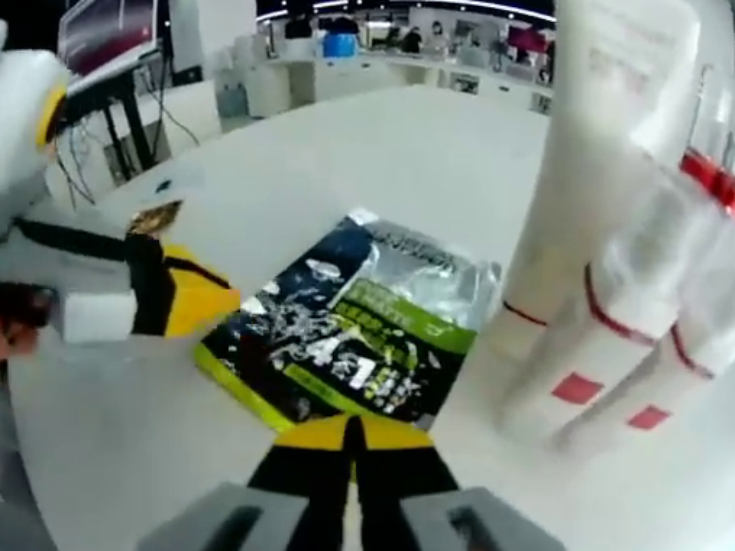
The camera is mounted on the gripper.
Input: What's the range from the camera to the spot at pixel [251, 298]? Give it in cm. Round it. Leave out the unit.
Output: 17
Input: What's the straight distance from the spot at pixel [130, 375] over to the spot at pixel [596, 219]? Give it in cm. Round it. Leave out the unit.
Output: 23
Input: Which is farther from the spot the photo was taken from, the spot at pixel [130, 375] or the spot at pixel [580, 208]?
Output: spot at pixel [130, 375]
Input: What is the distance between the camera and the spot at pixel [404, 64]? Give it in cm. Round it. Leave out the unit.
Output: 214
